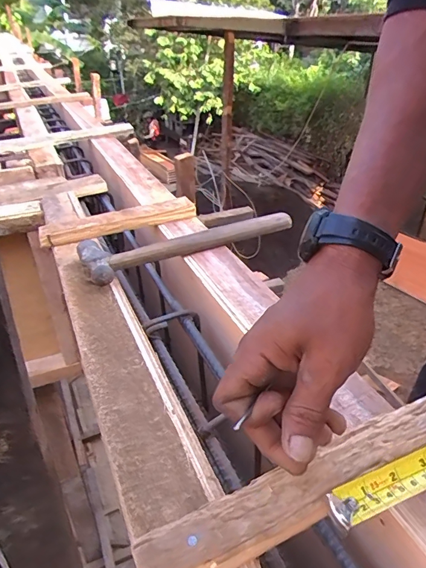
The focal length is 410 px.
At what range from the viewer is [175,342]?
1.929 ft

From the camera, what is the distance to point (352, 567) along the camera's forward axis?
0.29 m

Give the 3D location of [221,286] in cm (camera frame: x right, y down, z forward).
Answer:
(1.0, 0.3, 50.6)

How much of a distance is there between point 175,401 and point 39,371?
2.082 ft

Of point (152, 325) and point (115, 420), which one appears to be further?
point (152, 325)

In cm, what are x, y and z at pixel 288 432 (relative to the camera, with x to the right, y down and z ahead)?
(4.5, 8.9, 24.6)

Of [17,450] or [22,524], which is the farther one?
[22,524]

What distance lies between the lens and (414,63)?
0.26 metres

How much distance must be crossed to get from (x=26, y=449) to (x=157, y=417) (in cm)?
10.5

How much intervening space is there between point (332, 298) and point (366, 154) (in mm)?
102

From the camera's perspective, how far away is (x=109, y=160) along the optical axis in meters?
0.94

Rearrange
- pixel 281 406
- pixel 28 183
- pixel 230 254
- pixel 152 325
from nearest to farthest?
1. pixel 281 406
2. pixel 152 325
3. pixel 230 254
4. pixel 28 183

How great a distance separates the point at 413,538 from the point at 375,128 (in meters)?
0.27

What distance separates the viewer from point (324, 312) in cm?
24.4

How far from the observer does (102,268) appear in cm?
49.2

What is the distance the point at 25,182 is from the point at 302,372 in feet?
2.73

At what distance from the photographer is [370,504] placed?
0.25 m

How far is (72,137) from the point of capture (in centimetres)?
112.1

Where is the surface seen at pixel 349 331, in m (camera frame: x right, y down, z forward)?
(0.080, 0.028, 0.241)

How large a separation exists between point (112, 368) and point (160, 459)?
11.1 centimetres

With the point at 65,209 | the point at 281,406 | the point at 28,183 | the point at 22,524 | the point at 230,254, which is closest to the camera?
the point at 281,406

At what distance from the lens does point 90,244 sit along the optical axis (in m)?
0.54

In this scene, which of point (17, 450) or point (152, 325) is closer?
point (17, 450)
